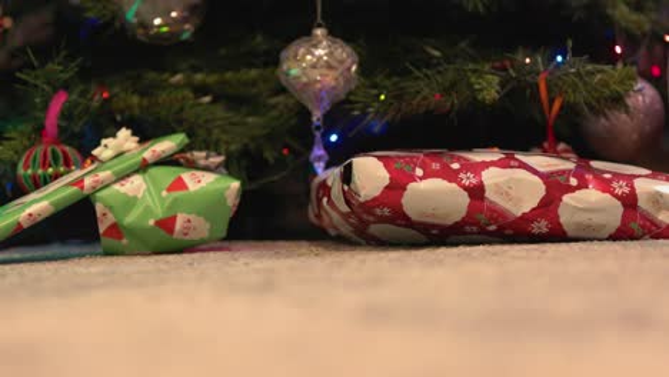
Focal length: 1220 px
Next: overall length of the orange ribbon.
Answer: ~7.7 cm
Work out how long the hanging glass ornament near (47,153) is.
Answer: ~9.5 cm
